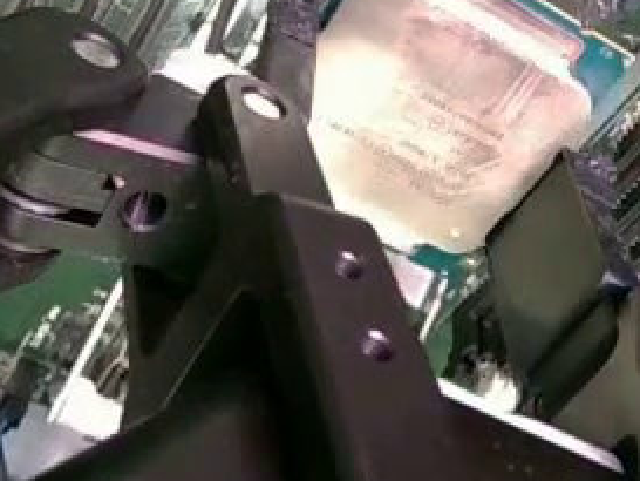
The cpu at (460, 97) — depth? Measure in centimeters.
~13.9 centimeters

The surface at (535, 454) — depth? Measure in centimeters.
~8.8 centimeters

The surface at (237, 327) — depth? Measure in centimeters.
~9.0 centimeters

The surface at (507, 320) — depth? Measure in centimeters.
~14.4 centimeters

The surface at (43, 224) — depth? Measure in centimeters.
~10.0 centimeters

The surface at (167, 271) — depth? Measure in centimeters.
~11.1 centimeters

